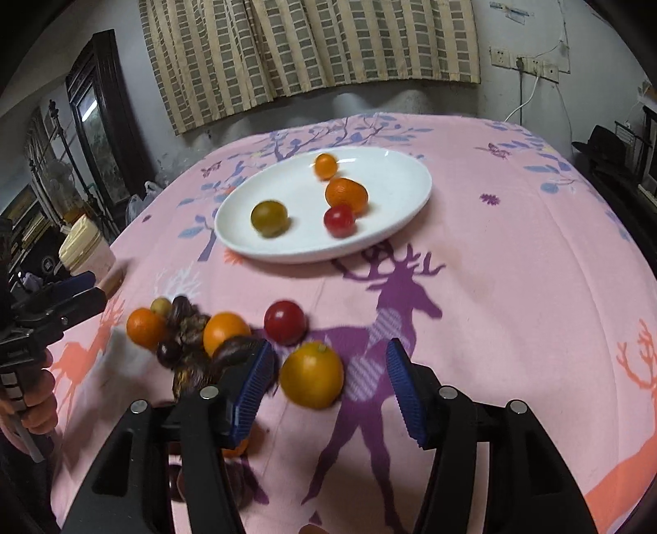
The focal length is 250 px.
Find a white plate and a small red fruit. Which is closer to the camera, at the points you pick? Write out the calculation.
White plate: pixel (395, 180), depth ≈ 29.2 cm
Small red fruit: pixel (286, 325), depth ≈ 16.6 cm
Depths: 16.6 < 29.2
Answer: small red fruit
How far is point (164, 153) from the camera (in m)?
1.168
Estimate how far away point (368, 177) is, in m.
0.316
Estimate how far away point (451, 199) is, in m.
0.257
